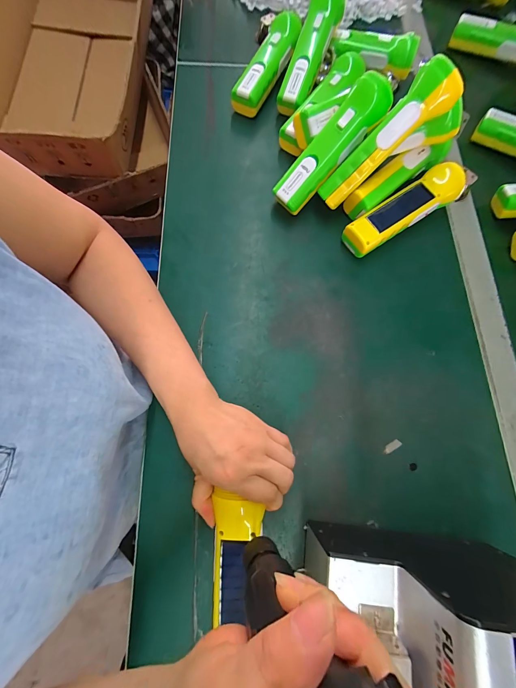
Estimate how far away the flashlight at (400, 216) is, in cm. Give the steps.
Opposite edges: (344, 244), (469, 170)
Real size ≈ 19.1 cm
Size in the image = √((469 - 344)² + (244 - 170)²) = 145 px
Focal length ≈ 280 px
Distance from the camera = focal length · real size / size in the image = 280 · 19.1 / 145 = 36.9 cm
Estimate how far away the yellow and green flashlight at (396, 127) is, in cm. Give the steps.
Opposite edges: (452, 61), (330, 209)
Real size ≈ 22.2 cm
Size in the image = √((452 - 330)² + (209 - 61)²) = 192 px
Distance from the camera = focal length · real size / size in the image = 280 · 22.2 / 192 = 32.4 cm
